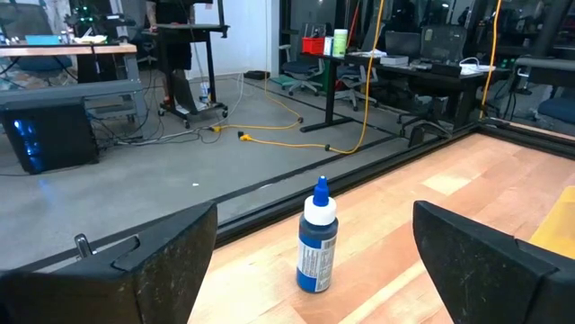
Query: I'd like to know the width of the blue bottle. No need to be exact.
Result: 3 centimetres
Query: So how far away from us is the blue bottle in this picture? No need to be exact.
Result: 25 centimetres
